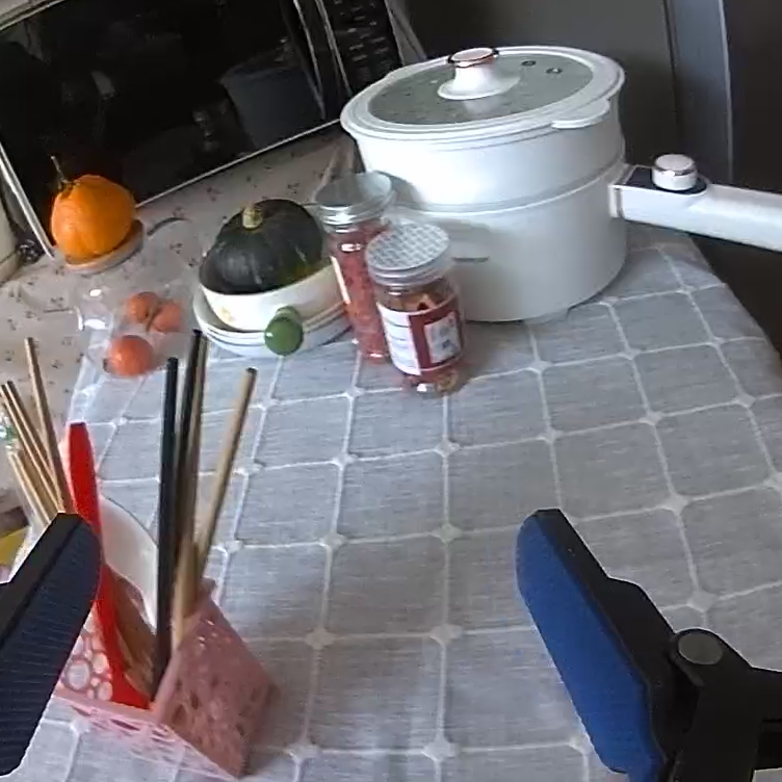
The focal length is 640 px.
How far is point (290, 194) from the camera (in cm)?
76.1
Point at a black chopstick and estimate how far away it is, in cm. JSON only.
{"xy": [171, 545], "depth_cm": 25.2}
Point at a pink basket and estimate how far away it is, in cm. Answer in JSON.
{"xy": [205, 713], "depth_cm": 26.7}
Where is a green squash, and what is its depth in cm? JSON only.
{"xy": [268, 244], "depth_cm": 54.8}
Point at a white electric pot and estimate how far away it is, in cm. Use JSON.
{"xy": [500, 146], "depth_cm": 40.5}
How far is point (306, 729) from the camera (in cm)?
30.1
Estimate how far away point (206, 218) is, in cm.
73.1
